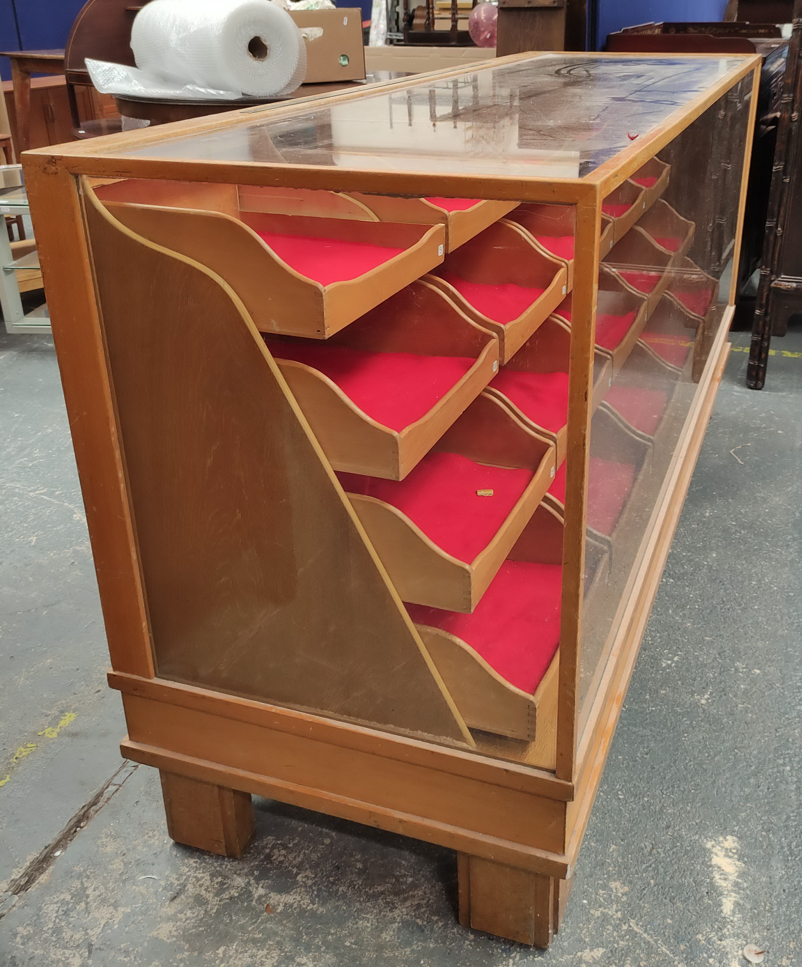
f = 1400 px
How far away from the viewer does the cardboard box located at [423, 57] sit?
Options: 2.18 meters | 4.61 meters | 9.77 meters | 20.68 meters
4.61 meters
